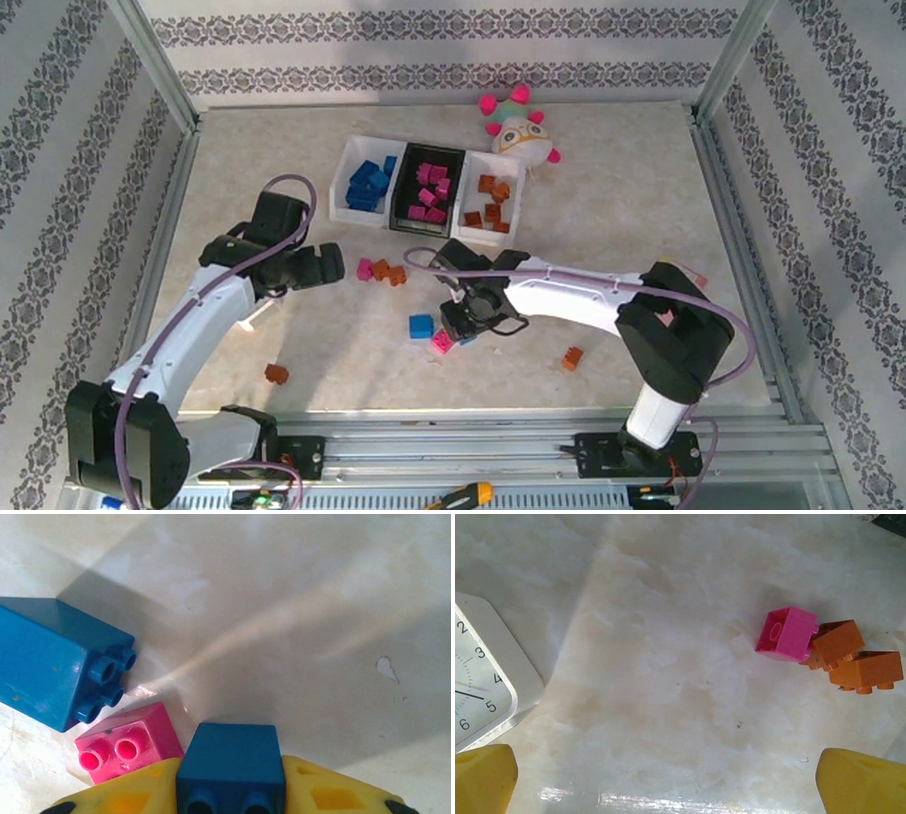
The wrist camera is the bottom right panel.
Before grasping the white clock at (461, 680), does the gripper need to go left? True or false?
True.
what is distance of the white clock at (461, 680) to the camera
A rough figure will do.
~17 cm.
